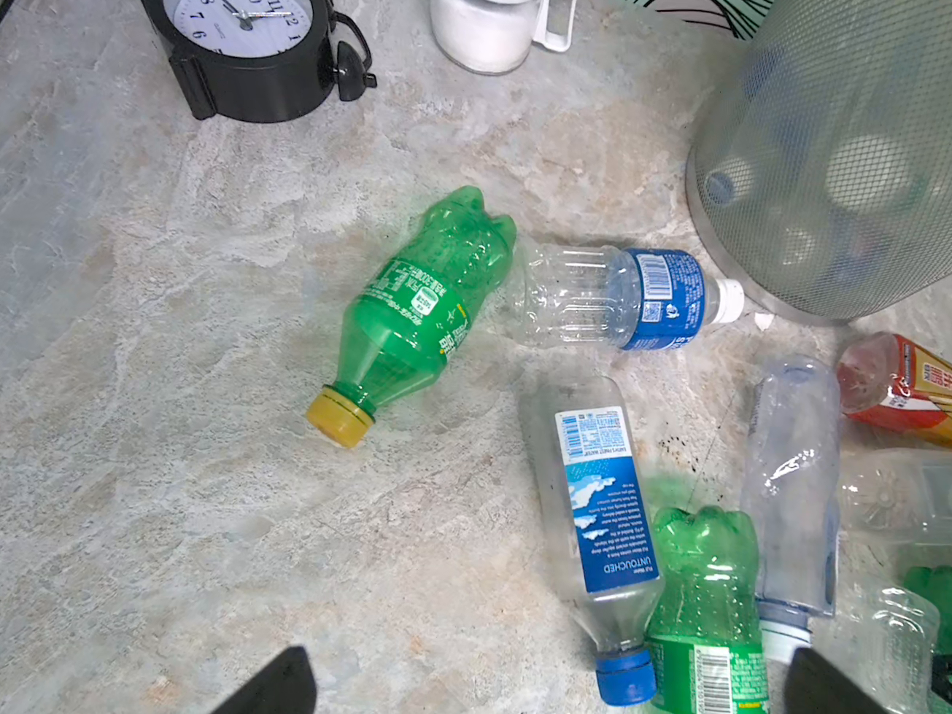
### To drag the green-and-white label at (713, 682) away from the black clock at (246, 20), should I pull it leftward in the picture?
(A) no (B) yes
A

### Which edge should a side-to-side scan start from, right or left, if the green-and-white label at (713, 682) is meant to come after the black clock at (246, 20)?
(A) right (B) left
B

